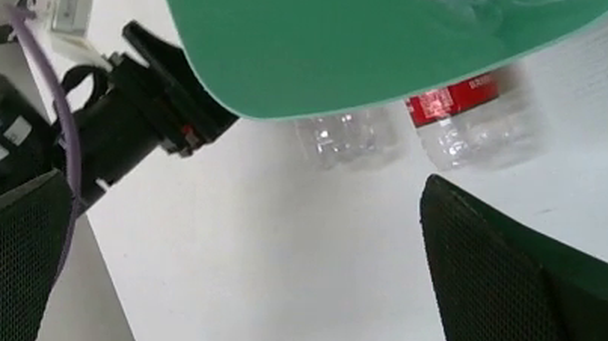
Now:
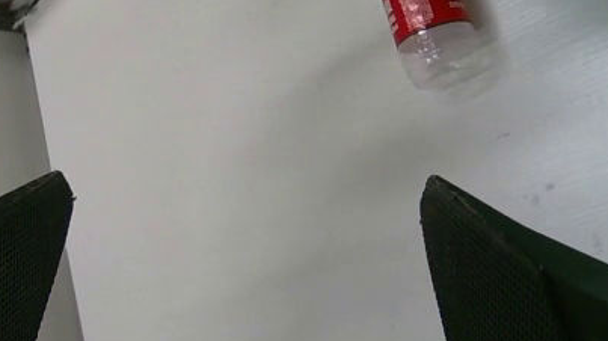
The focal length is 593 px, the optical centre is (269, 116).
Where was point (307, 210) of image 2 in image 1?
[337, 259]
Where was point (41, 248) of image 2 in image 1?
on the gripper
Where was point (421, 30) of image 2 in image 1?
[442, 119]
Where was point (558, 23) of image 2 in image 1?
[602, 96]
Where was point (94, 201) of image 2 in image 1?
[123, 222]
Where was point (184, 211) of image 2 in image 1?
[213, 244]
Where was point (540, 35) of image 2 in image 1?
[581, 107]
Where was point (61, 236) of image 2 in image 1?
on the gripper
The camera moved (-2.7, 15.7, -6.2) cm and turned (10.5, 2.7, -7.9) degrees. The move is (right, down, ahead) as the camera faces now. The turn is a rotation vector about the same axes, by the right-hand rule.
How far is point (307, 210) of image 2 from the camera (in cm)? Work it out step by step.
In image 1: (337, 259)
Lens distortion: small
With the camera's turn undone = (337, 259) rotated by (-10.5, -2.7, 7.9) degrees = (283, 386)
Shift in y = 386 - 210 = 176 px
Pixels from centre = 386 - 116 = 270 px
Depth = (focal length × move down - pixels from centre × move ahead) / shift = (593 × 15.7 - 270 × (-6.2)) / 176 = (9310.1 - (-1674)) / 176 = 10984.1 / 176 = 62.4 cm
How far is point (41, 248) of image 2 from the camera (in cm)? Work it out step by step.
In image 1: it moves with the camera, so can't triangulate
Depth by eye ≈ 13.1 cm
